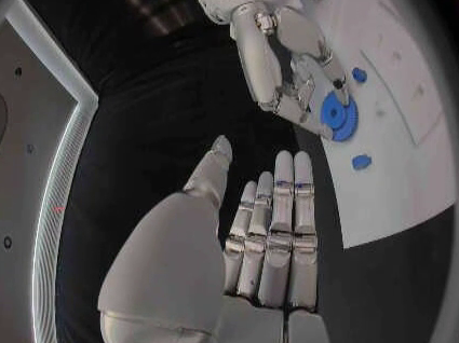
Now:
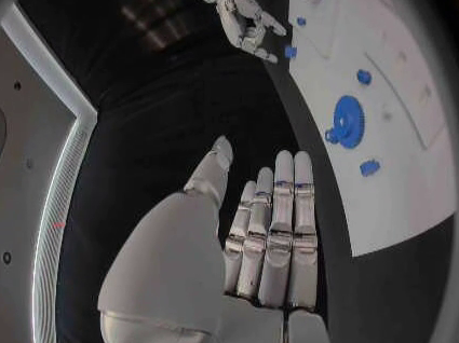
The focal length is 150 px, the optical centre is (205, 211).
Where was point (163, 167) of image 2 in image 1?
[163, 153]
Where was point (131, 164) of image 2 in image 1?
[131, 149]
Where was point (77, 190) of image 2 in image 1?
[77, 175]
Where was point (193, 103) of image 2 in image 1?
[195, 90]
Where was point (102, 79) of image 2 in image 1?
[103, 64]
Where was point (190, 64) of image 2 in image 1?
[193, 51]
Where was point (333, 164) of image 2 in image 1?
[326, 158]
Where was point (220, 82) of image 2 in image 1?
[223, 71]
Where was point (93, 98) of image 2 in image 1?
[94, 83]
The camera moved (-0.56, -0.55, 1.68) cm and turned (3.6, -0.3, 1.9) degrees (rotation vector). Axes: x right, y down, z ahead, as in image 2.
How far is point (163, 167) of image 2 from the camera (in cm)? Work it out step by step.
Match in image 1: (163, 153)
Lens distortion: too large to triangulate
Depth: about 90.1 cm
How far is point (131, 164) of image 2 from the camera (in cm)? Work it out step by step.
Match in image 1: (131, 149)
Lens distortion: too large to triangulate
Depth: about 98.9 cm
